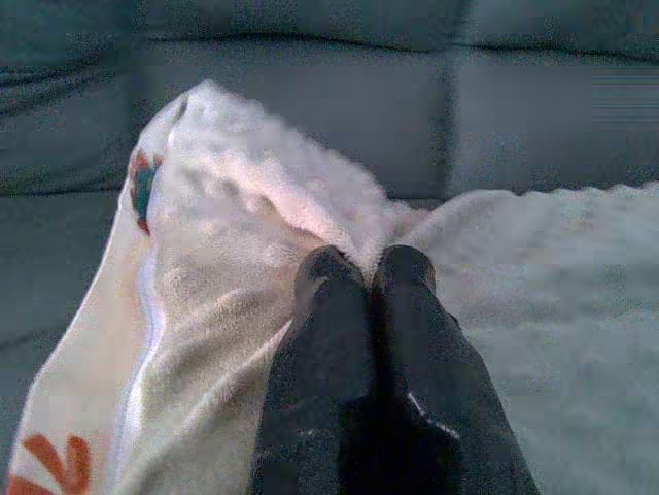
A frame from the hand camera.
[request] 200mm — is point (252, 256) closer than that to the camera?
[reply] Yes.
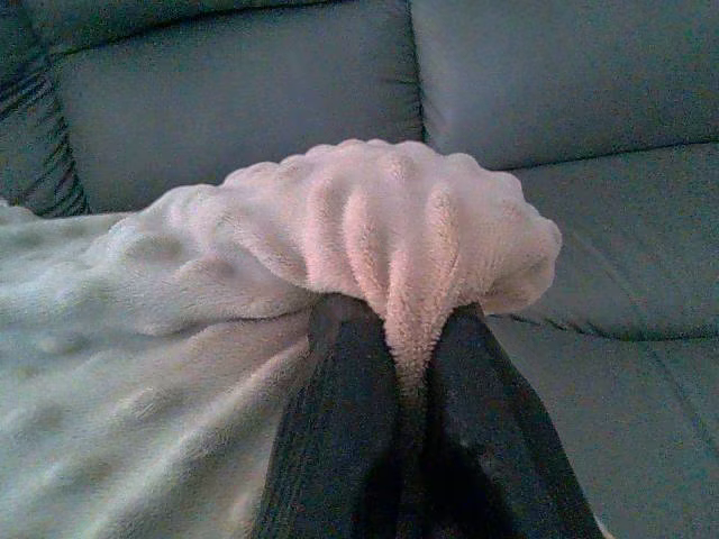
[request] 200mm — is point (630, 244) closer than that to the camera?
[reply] No.
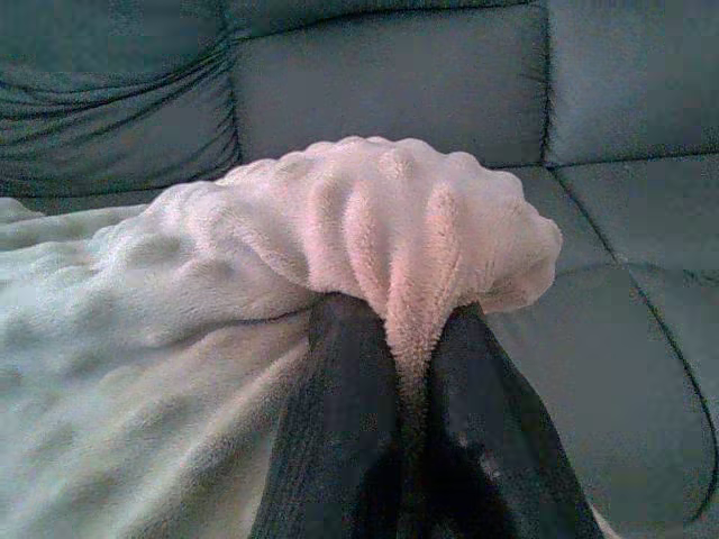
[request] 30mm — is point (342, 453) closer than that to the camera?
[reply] No.
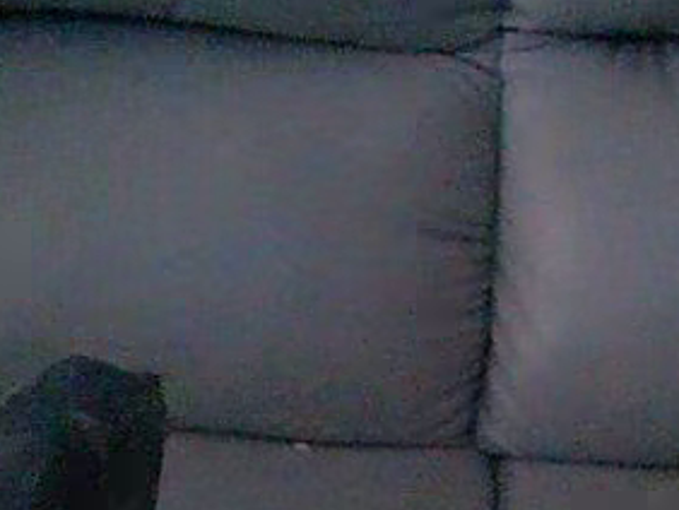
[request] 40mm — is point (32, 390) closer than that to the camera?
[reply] No.
